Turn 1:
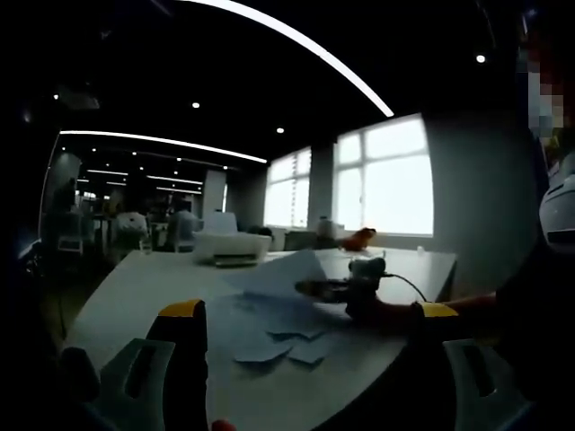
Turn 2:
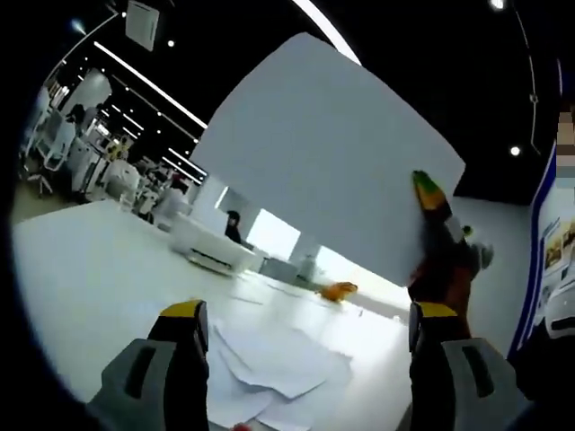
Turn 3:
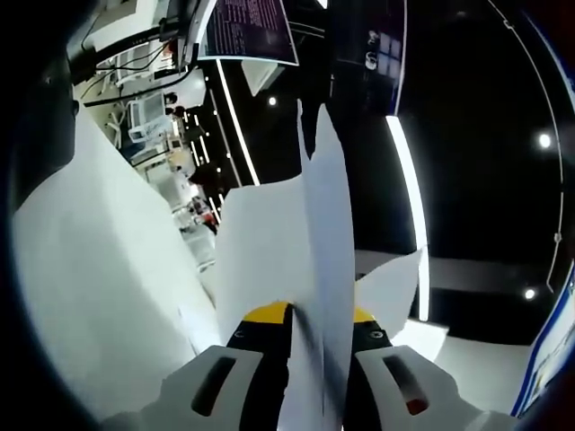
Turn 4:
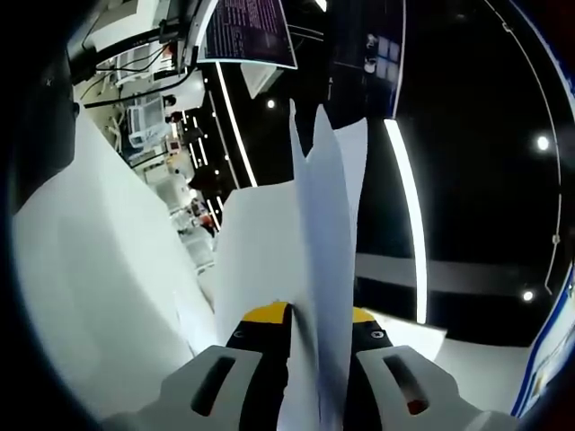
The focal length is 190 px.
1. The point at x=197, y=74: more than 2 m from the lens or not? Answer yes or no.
Yes.
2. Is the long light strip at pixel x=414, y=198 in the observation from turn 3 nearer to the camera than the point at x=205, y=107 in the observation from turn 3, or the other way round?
The long light strip at pixel x=414, y=198 in the observation from turn 3.
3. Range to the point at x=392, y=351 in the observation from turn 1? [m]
Approximately 0.24 m.
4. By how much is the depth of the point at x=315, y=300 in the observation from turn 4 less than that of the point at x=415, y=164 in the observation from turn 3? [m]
1.42 m.
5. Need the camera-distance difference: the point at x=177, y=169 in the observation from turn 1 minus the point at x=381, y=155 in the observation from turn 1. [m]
Approximately 2.47 m.
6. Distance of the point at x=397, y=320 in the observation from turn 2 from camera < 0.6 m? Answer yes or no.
No.
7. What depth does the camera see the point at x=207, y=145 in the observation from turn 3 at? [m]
Approximately 5.58 m.
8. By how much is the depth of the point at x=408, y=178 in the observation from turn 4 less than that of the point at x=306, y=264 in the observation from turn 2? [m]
0.99 m.
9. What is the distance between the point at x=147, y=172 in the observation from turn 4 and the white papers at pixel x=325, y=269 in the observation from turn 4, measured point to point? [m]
Approximately 3.74 m.
